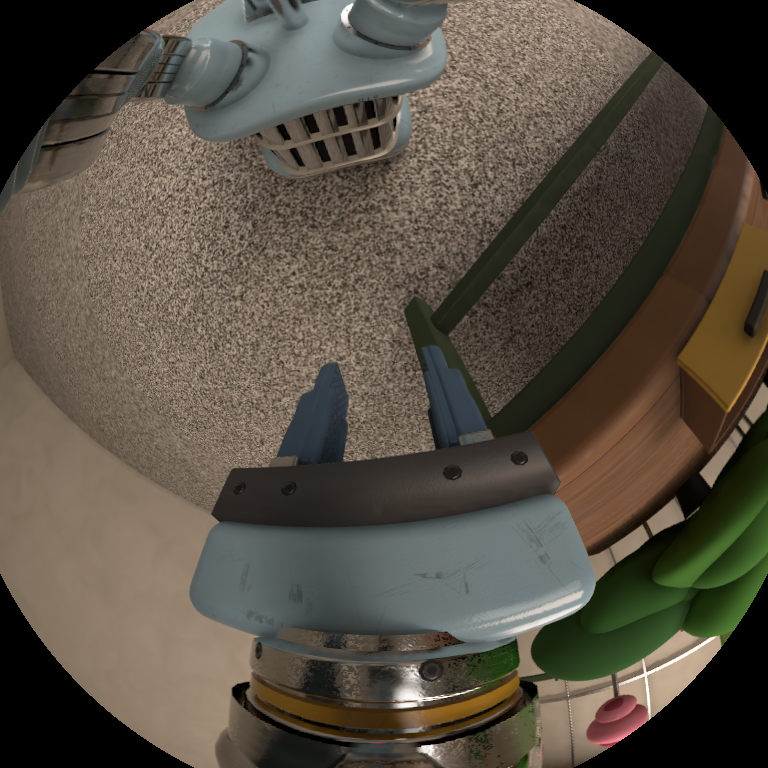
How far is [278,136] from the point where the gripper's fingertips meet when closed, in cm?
63.2

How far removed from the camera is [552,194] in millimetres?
448

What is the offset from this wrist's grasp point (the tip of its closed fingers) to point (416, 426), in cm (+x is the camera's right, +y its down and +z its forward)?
(17.0, 22.7, 117.0)

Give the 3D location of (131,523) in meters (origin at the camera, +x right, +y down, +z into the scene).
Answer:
(-2.383, 1.317, 1.326)

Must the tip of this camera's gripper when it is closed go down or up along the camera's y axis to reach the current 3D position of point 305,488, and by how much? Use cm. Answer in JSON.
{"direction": "down", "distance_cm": 3.3}

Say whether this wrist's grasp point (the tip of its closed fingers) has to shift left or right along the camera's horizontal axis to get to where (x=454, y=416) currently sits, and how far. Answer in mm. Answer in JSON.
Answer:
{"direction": "right", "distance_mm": 26}

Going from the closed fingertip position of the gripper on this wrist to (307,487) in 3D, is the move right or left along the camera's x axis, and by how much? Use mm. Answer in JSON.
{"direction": "left", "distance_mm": 20}

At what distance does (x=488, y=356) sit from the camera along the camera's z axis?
3.575ft

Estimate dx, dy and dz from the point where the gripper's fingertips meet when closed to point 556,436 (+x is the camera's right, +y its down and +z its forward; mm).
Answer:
(138, 47, 17)

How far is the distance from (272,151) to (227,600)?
0.807 metres

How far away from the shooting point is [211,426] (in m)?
1.296

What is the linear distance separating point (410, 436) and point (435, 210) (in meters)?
1.082

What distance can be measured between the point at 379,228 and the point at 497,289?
20.06 inches

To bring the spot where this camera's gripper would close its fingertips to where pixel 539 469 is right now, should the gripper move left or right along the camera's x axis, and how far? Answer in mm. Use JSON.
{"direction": "right", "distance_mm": 38}

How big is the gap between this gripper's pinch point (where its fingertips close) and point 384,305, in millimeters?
844

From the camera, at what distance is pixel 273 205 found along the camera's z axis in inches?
27.32

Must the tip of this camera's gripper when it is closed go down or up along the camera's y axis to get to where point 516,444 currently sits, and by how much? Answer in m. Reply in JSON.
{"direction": "down", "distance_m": 0.022}

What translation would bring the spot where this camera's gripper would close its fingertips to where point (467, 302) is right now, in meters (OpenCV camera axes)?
(0.224, -0.212, 0.489)

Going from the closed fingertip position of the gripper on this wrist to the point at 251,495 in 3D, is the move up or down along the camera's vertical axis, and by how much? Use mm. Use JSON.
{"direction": "down", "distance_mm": 37}

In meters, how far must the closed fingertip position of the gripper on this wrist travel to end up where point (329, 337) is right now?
0.906
